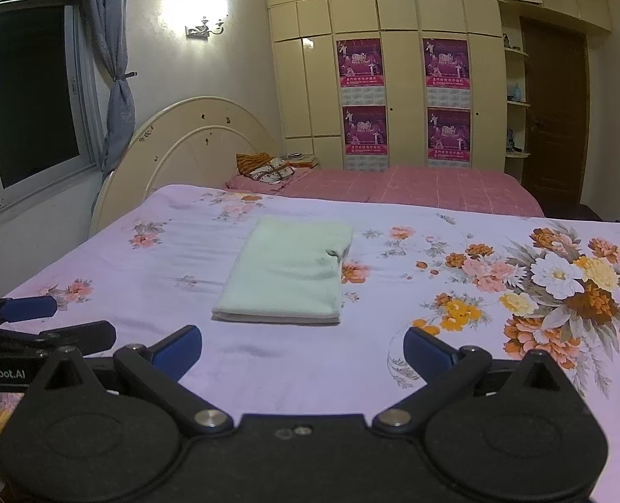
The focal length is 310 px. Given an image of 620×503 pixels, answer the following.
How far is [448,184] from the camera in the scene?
1.799 m

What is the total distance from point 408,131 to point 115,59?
2.436 meters

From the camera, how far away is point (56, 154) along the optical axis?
3.407ft

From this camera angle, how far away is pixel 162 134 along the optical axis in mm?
1486

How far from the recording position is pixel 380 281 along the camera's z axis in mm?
522

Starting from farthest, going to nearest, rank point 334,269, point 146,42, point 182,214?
point 146,42 → point 182,214 → point 334,269

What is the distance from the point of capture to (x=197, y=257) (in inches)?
24.64

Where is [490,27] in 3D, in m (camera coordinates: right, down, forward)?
(1.629, -2.011, 1.874)

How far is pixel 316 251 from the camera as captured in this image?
55.2cm

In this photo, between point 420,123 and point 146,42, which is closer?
point 146,42

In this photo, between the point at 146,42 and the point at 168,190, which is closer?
the point at 168,190

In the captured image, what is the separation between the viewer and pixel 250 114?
2324 mm

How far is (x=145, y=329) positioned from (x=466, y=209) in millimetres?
1500

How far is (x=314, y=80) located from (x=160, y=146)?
1.817 metres

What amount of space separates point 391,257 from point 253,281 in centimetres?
26.5

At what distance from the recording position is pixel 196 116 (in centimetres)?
172.9

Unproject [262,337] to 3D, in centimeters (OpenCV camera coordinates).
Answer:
(-6.6, 11.8, 41.4)

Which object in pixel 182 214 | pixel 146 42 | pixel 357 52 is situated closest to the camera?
pixel 182 214

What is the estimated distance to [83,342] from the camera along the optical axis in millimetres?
145

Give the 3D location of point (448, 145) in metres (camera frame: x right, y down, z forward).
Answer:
(1.293, -0.989, 2.566)

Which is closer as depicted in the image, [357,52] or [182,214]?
[182,214]

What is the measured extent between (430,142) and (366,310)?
8.650 ft

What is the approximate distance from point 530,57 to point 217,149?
10.742 ft
